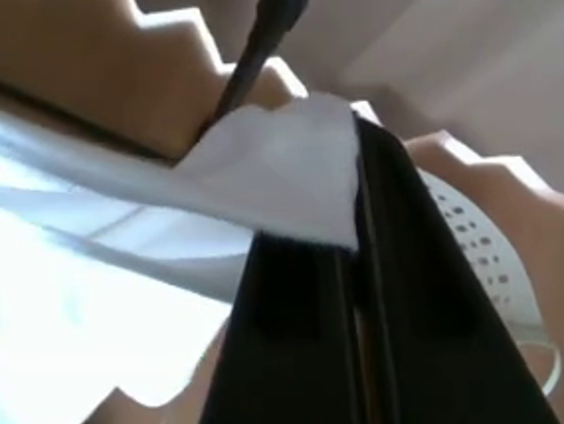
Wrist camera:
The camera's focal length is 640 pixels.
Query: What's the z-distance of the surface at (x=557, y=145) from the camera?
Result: Approximately 124.8 cm
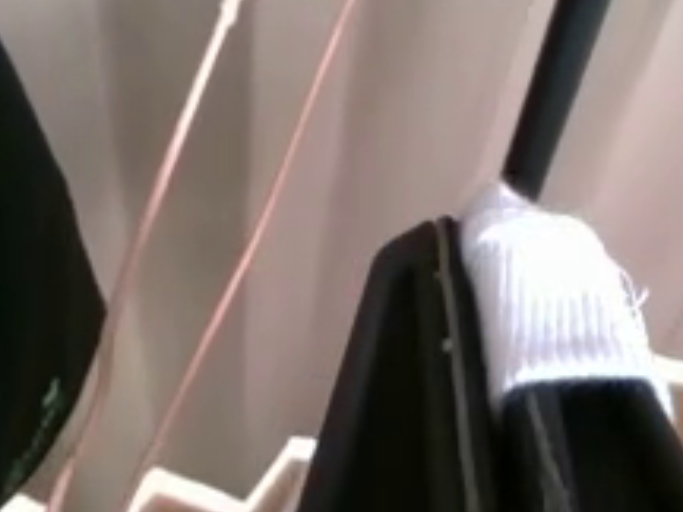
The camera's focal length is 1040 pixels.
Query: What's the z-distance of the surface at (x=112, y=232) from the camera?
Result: Approximately 101.7 cm
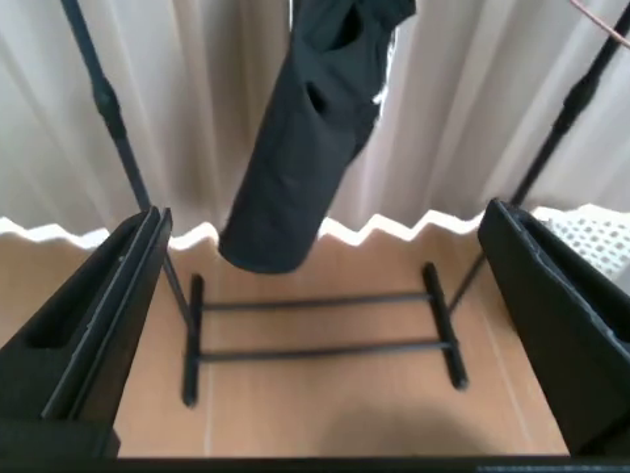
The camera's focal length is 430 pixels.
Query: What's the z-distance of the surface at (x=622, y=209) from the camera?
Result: Approximately 157.5 cm
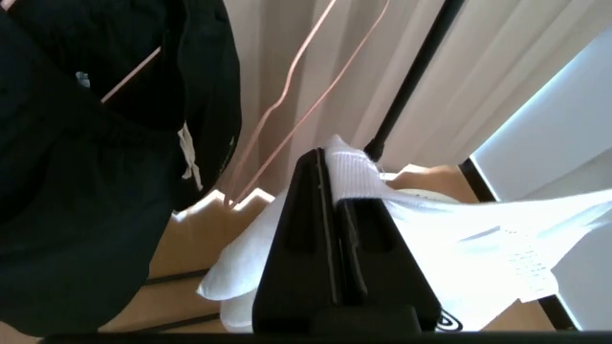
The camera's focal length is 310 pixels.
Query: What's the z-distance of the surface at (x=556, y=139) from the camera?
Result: Approximately 121.3 cm
